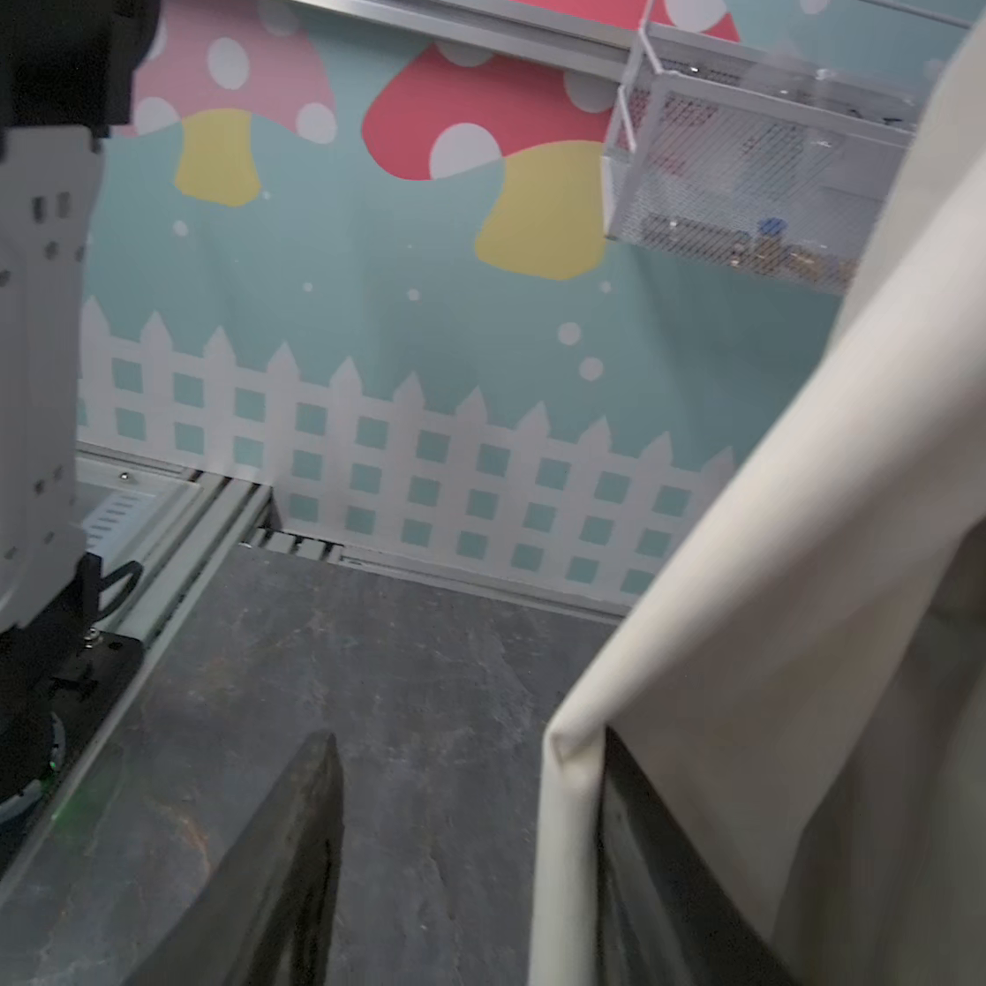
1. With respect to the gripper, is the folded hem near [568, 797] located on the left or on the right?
right
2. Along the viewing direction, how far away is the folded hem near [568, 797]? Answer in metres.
0.081 m
